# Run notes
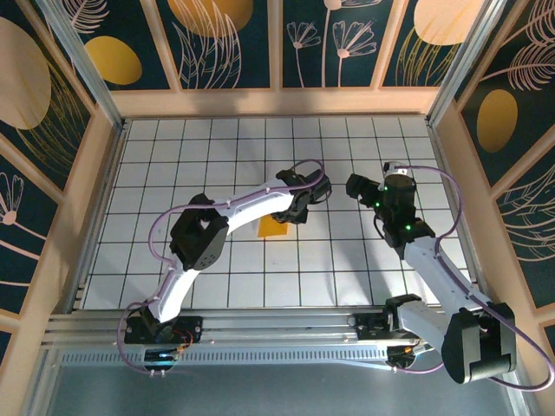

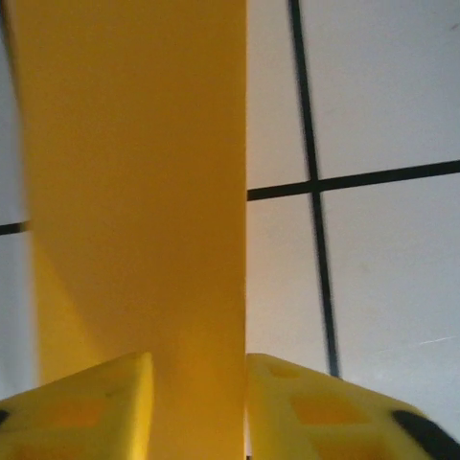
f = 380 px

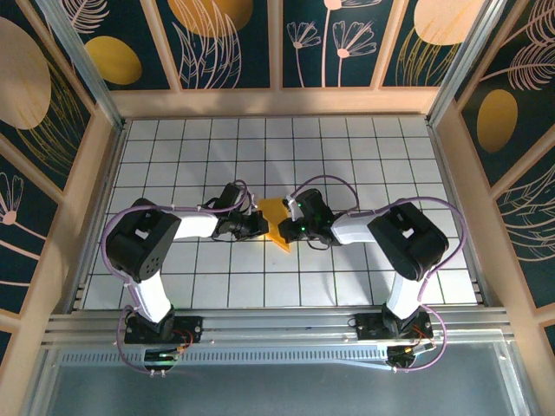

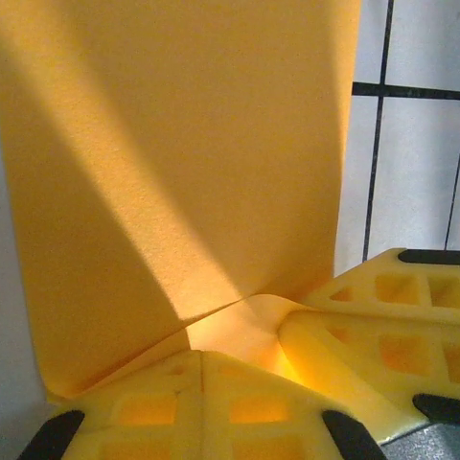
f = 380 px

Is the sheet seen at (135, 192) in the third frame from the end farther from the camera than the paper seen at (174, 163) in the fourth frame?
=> Yes
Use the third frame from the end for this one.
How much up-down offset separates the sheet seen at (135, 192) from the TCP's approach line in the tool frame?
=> 0.026m up
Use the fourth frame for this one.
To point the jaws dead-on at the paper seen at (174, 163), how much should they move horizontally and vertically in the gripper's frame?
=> 0.005m left and 0.050m up
